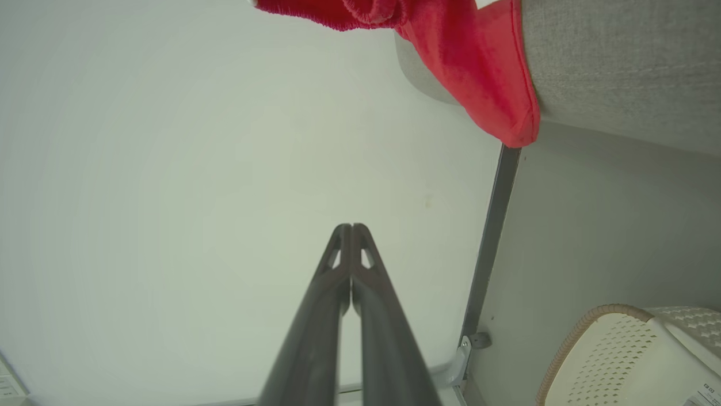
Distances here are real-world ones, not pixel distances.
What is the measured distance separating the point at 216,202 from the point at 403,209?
0.402 metres

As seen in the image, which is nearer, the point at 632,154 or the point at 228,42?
the point at 632,154

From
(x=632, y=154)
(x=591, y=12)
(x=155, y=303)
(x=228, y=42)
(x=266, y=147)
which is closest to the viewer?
(x=591, y=12)

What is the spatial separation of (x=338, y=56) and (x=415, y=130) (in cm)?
20.1

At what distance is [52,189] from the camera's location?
20.07 inches

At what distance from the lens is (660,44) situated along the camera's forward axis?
0.115 metres

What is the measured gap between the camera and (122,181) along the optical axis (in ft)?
1.753

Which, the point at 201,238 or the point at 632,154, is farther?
the point at 201,238

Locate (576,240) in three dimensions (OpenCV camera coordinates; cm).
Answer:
(40.2, 6.9, 51.2)

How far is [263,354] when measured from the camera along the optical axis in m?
0.776

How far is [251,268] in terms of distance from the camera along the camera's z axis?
2.164 ft

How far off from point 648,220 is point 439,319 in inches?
22.60

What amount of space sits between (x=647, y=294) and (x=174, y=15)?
2.745 feet

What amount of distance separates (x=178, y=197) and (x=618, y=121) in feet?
2.148

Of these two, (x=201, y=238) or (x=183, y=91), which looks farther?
(x=201, y=238)

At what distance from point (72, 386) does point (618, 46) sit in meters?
1.205

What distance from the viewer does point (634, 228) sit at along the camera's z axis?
1.338ft

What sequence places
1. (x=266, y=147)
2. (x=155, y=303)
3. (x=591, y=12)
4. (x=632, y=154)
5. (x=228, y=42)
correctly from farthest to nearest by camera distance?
(x=155, y=303) > (x=266, y=147) > (x=228, y=42) > (x=632, y=154) > (x=591, y=12)

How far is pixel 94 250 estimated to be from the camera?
0.570 m

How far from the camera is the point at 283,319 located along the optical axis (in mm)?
736

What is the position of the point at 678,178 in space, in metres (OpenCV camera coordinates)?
(0.419, -0.034, 0.350)

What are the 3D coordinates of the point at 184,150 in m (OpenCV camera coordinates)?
(-0.327, -0.098, 0.535)

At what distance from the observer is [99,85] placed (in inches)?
18.51
